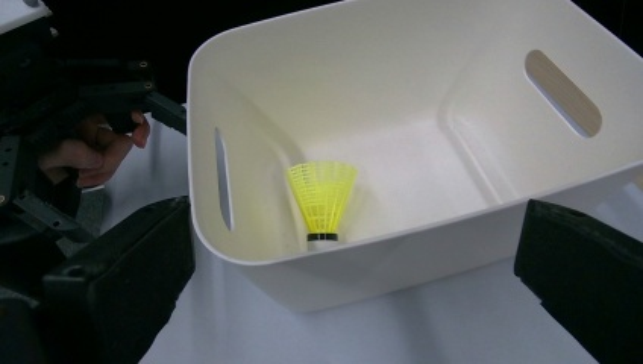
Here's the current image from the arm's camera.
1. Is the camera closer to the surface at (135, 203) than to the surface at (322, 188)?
no
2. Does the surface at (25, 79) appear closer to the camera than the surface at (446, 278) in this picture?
yes
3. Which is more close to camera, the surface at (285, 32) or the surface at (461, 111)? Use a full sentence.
When the surface at (285, 32) and the surface at (461, 111) are compared by distance to the camera, the closer is the surface at (285, 32).
